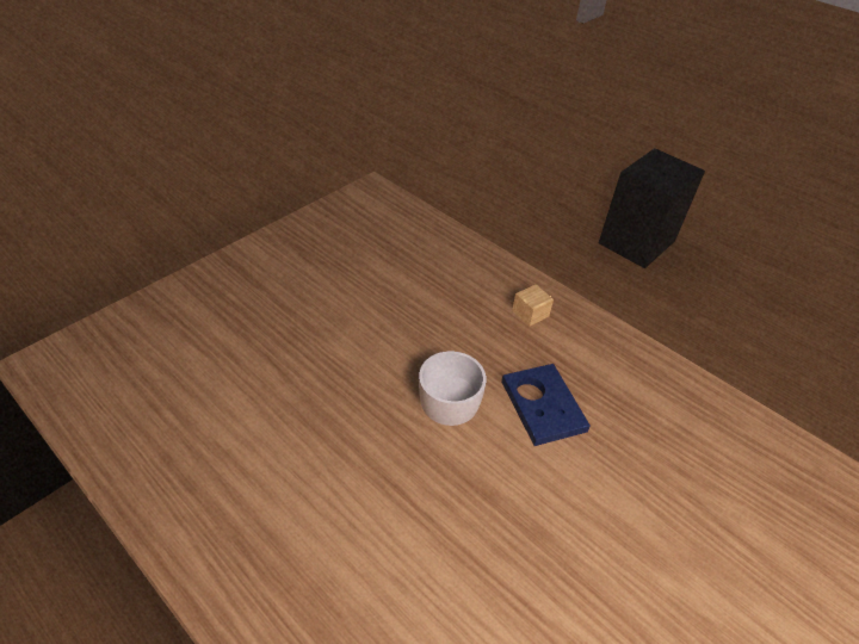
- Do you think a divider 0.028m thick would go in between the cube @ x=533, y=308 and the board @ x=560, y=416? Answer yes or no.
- Yes.
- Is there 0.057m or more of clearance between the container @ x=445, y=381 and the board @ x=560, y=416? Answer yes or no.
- No.
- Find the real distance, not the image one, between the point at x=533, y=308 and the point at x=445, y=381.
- 0.126m.
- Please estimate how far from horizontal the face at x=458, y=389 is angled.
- 0°.
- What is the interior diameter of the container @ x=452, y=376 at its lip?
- 0.055m.
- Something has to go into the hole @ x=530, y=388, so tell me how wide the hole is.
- 0.027m.
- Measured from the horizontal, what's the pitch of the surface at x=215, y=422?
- 0°.
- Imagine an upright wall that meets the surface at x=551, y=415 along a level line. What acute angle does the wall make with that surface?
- 89°.
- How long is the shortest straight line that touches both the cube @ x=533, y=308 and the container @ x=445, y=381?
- 0.103m.
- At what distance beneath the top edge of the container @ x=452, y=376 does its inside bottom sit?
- 0.031m.
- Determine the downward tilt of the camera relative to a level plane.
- 46°.
